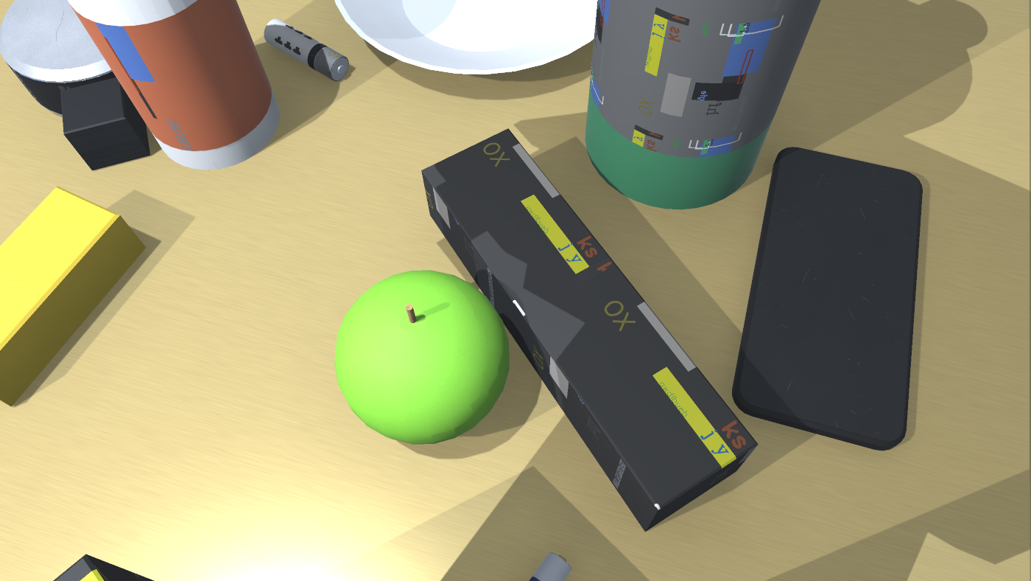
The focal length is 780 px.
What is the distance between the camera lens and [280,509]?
315mm

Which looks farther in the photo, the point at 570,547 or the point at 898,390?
the point at 898,390

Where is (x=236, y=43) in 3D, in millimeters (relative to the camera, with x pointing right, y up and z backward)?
(-126, 112, -356)

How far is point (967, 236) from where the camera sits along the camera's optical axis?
14.65 inches

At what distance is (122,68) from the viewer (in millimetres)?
341

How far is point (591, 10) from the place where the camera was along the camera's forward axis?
430mm

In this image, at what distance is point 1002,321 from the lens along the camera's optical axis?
0.350m

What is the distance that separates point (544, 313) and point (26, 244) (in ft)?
0.751

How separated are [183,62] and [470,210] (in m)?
0.139

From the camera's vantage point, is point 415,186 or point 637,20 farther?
point 415,186

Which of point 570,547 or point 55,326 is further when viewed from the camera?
point 55,326

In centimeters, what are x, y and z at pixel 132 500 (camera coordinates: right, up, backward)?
(-15.5, -8.5, -31.7)

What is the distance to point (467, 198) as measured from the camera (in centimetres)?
34.2

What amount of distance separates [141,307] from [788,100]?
33.8 cm

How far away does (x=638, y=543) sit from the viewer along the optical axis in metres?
0.306

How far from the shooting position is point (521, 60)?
40.8 centimetres

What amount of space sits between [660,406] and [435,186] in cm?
13.6
